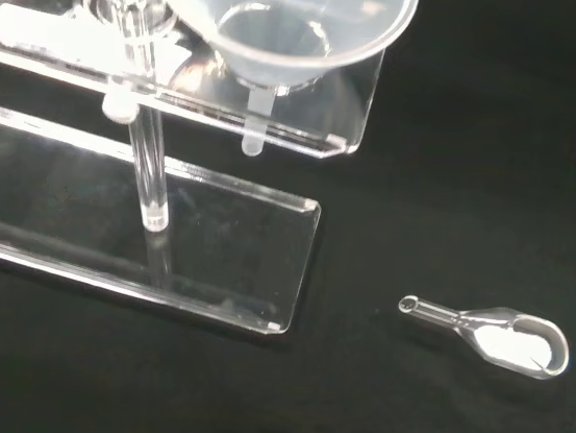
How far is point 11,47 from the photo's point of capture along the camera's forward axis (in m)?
0.24

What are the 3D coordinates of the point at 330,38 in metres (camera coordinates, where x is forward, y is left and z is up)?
(0.236, -0.016, 0.066)

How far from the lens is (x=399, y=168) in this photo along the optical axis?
1.489 ft

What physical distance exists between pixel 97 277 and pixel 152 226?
0.04 m

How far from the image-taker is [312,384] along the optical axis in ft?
1.22

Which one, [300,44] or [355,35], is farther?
[300,44]

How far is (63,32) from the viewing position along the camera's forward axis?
24.7 centimetres

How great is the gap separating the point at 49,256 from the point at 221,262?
0.10 meters

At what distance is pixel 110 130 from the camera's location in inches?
17.11

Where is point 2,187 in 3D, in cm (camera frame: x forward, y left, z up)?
(40.3, 17.7, 1.8)

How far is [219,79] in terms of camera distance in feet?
0.80

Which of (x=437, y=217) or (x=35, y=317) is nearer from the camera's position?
(x=35, y=317)

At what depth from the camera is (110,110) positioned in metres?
0.26

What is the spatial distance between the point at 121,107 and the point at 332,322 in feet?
0.64

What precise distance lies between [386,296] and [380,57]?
19.2cm

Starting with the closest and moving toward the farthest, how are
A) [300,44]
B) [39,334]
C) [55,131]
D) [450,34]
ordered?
1. [300,44]
2. [39,334]
3. [55,131]
4. [450,34]

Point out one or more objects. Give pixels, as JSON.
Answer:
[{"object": "clear funnel", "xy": [285, 22]}, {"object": "small clear glass scoop", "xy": [505, 336]}, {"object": "transparent funnel stand", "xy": [223, 257]}]

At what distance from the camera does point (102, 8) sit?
251 millimetres
